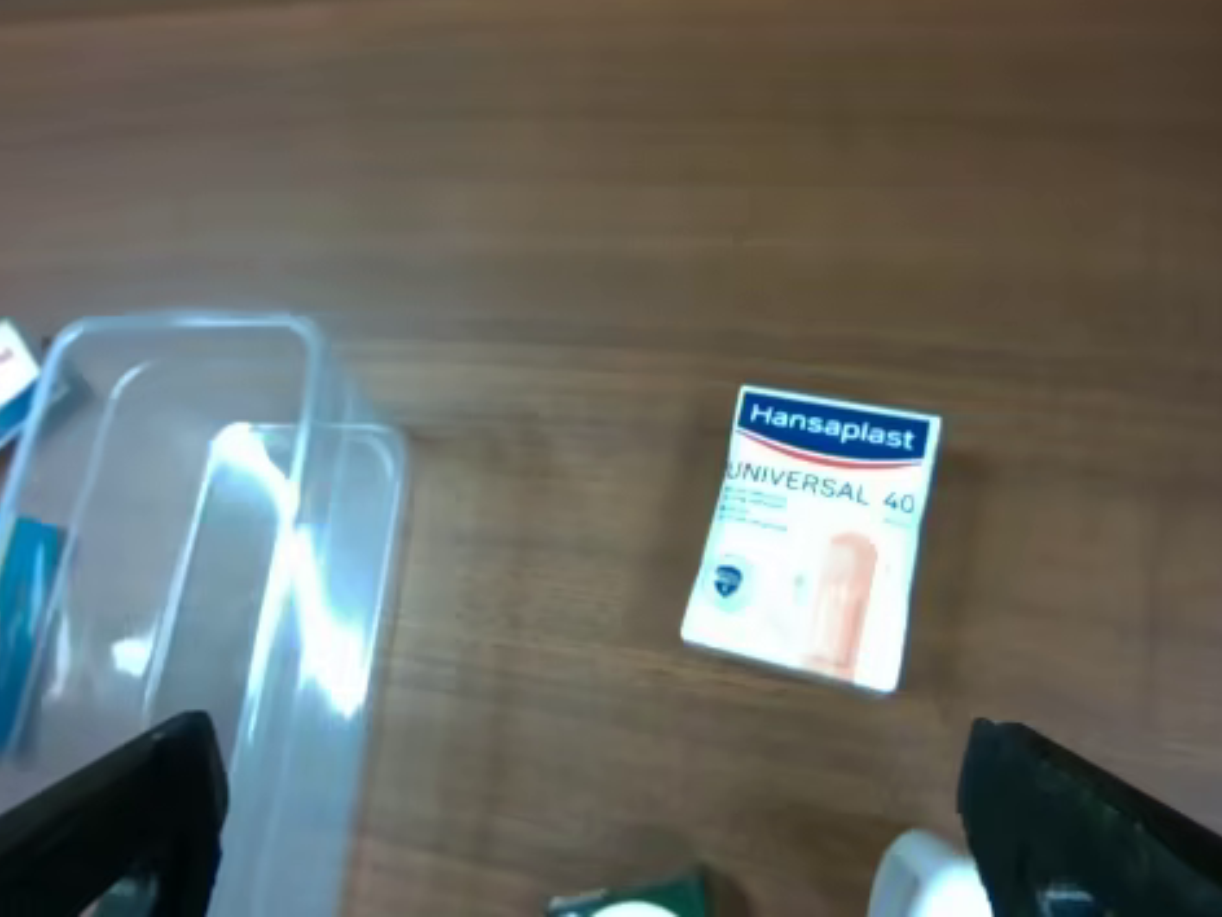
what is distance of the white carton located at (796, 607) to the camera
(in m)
~0.309 metres
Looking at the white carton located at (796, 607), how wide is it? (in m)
~0.075 metres
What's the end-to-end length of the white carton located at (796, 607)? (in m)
~0.106 metres
